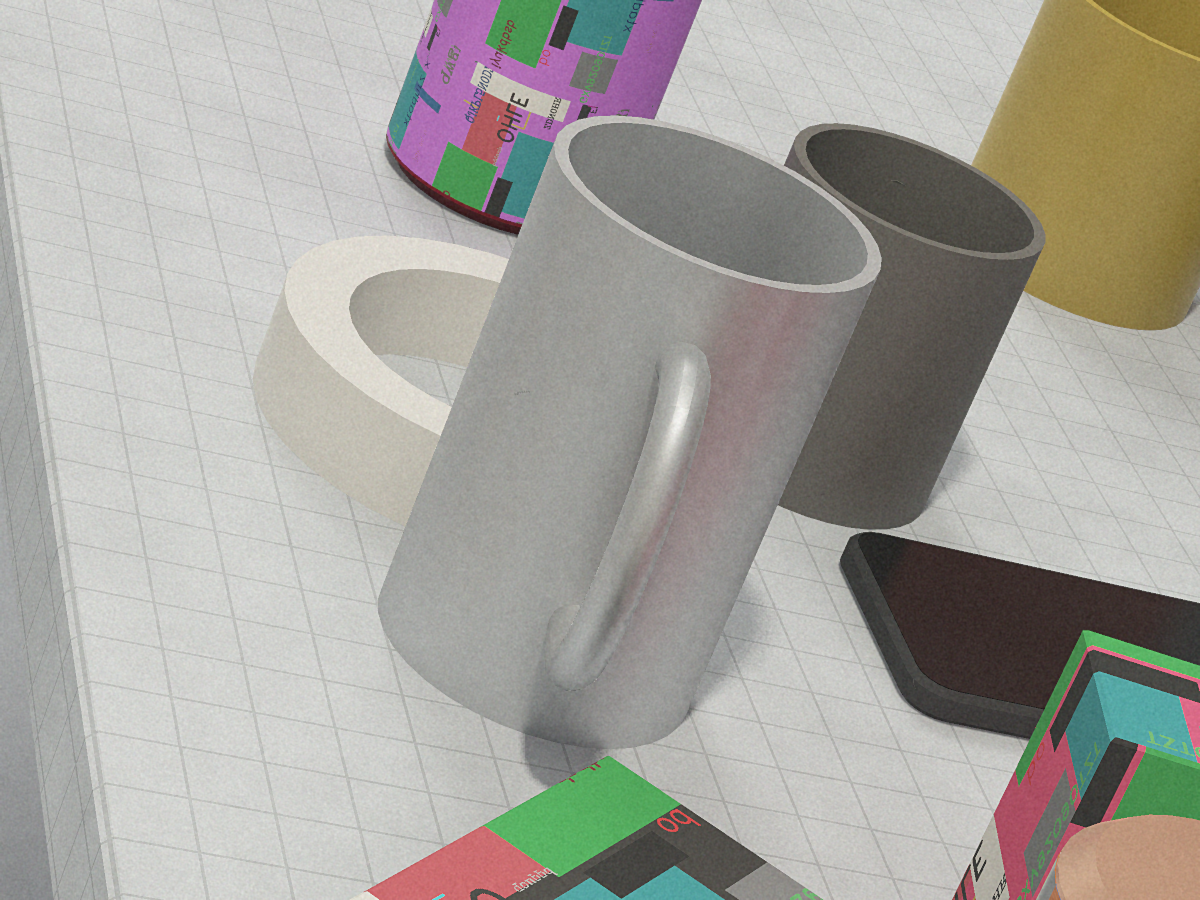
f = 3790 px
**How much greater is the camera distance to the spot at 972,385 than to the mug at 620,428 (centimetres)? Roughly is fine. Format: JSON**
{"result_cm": 17}

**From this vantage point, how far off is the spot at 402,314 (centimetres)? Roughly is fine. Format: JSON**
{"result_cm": 91}

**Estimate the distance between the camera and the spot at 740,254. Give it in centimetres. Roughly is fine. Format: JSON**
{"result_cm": 80}

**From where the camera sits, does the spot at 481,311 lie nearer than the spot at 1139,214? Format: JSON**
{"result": true}

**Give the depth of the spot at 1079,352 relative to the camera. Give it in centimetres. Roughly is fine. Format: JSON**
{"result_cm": 107}

